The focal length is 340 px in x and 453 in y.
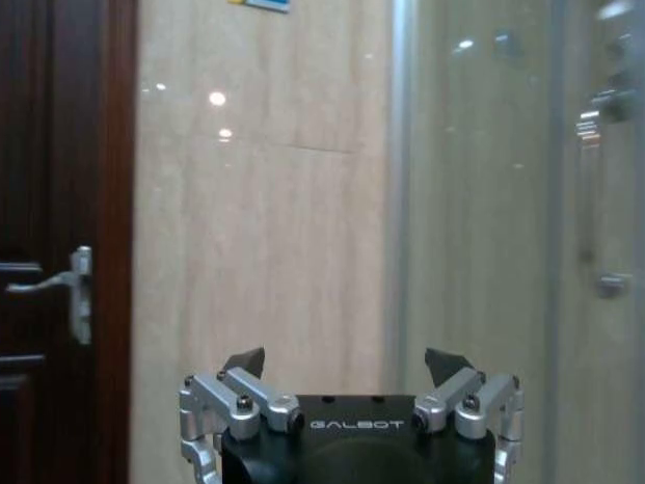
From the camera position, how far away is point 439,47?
2.297 ft

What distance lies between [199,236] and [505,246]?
53.2 cm

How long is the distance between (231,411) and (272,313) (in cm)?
57.7

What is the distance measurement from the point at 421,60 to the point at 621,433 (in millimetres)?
600

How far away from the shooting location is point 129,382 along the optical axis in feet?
2.033

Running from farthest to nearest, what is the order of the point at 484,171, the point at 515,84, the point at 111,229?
the point at 111,229, the point at 484,171, the point at 515,84

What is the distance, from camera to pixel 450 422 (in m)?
0.128

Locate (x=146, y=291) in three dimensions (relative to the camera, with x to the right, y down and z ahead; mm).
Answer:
(-333, 70, 640)

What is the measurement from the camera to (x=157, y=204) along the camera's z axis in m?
0.645

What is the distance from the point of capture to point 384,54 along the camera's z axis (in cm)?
75.0

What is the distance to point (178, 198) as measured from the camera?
65.3cm

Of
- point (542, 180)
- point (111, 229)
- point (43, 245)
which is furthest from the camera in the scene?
point (43, 245)

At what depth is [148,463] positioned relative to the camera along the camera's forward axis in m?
0.640

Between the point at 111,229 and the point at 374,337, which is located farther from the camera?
the point at 374,337

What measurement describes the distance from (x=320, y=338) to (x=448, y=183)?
34.9 centimetres

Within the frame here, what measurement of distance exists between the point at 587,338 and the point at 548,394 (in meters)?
0.063

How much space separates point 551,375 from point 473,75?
423mm

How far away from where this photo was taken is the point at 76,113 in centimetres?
70.7

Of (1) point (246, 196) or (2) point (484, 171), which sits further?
(1) point (246, 196)

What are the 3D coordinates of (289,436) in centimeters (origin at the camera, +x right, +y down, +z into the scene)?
(-1.2, 5.2, 12.0)

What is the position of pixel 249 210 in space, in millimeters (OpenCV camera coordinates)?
(-147, -49, 683)

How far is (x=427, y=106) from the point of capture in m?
0.717

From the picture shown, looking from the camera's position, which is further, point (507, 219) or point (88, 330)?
point (88, 330)
